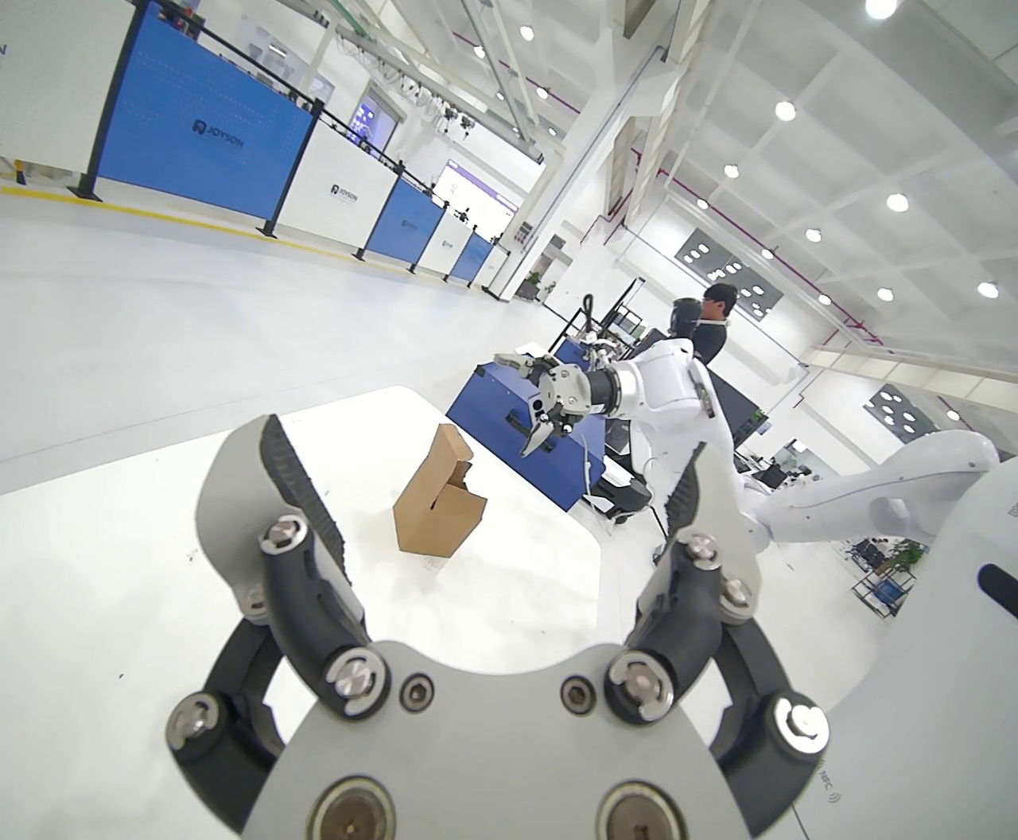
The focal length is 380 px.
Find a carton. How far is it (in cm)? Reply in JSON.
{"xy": [437, 501], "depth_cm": 46.8}
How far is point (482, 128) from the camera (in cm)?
585.7
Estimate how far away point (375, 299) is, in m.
3.648
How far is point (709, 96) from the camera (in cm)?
397.0
